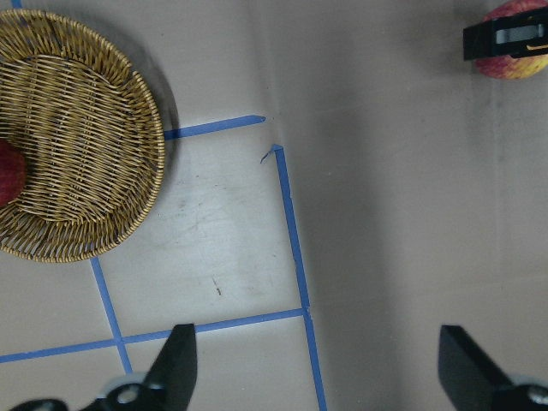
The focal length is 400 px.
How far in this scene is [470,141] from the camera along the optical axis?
437mm

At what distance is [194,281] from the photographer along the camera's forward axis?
472 mm

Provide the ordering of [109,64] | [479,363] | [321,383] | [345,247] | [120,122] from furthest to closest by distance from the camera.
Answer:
1. [321,383]
2. [345,247]
3. [120,122]
4. [109,64]
5. [479,363]

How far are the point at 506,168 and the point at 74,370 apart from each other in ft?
1.885

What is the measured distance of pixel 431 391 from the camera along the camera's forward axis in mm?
510

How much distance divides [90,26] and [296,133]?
0.240 meters

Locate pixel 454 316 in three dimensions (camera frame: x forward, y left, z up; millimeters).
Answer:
(485, -216, -137)

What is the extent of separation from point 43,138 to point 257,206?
0.243 metres

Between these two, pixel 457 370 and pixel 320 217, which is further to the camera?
pixel 320 217

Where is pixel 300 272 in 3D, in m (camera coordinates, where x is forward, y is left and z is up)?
(0.471, -0.027, -0.081)

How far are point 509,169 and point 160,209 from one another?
15.60 inches

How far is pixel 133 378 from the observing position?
0.501 meters

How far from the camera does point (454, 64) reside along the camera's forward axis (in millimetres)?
418

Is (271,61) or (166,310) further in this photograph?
(166,310)

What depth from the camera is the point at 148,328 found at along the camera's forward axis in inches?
19.12

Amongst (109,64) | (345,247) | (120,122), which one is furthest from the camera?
(345,247)

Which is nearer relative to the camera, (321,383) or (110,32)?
(110,32)

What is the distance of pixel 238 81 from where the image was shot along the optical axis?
0.421m

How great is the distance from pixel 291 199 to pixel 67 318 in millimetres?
310

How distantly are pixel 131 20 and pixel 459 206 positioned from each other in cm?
40.9

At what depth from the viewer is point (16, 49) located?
400mm

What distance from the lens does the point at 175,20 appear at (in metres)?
0.406

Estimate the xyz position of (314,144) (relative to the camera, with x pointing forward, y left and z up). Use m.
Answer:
(0.436, -0.041, 0.067)
